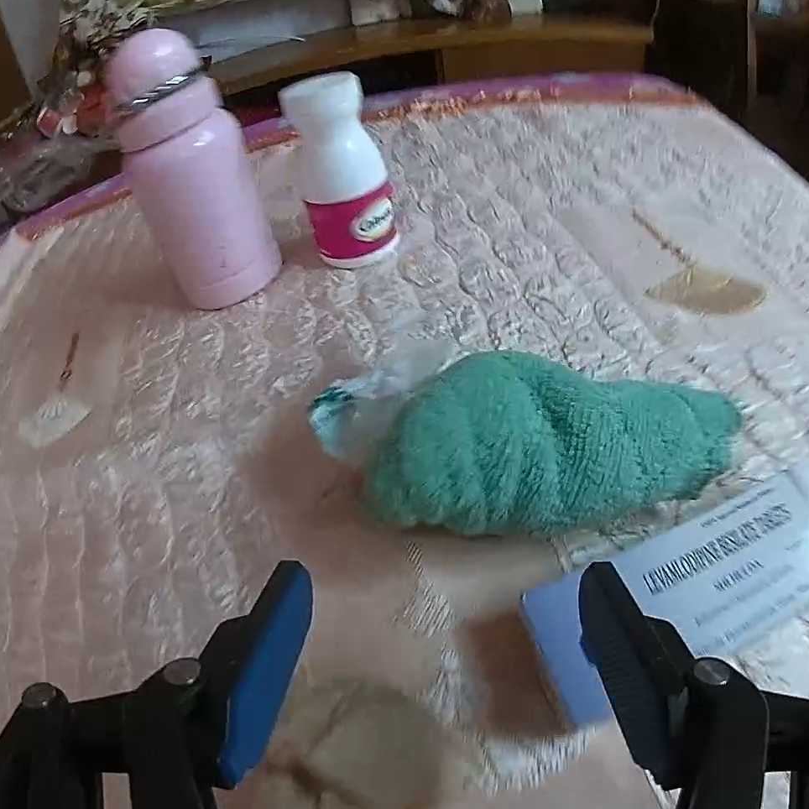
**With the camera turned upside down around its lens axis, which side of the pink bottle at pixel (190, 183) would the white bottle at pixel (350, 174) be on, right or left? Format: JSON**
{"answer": "left"}

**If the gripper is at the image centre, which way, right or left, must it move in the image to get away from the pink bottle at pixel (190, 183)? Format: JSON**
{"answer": "right"}

